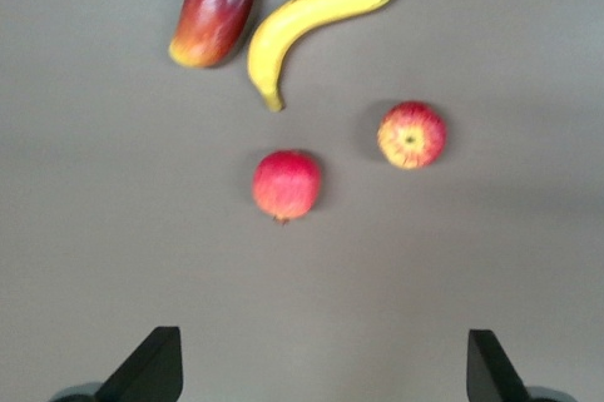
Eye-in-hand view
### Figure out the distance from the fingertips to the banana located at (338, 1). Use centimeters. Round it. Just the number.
42

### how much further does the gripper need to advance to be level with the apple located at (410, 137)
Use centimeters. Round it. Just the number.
36

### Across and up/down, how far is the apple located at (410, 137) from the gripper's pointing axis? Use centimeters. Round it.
7 to the right / 7 up

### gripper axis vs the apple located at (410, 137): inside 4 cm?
no

